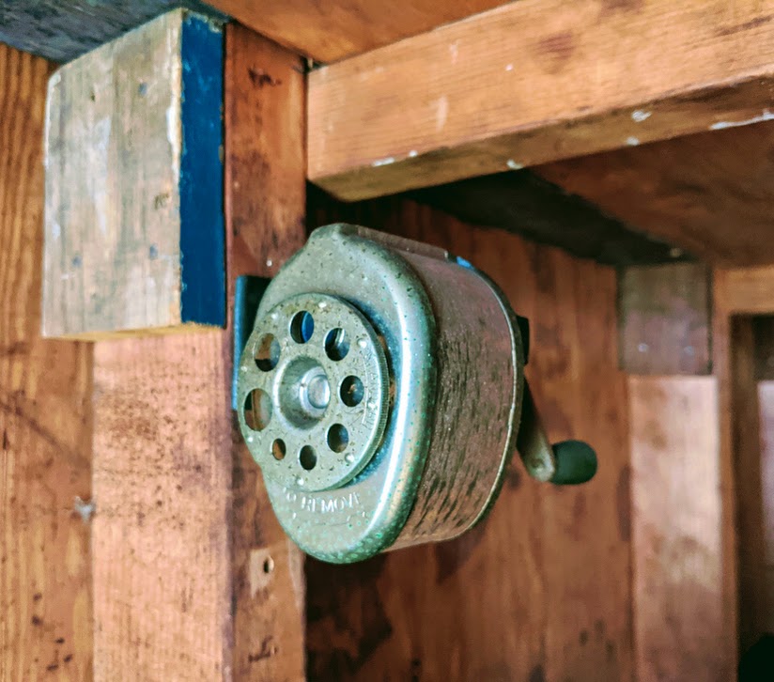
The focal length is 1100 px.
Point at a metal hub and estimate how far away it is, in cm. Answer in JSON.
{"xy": [314, 393], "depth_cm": 30.2}
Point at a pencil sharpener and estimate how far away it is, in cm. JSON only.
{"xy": [388, 396], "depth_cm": 28.2}
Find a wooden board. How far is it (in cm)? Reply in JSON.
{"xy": [136, 185], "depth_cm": 33.6}
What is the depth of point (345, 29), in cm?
33.3
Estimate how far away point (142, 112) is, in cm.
33.4
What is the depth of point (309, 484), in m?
0.292
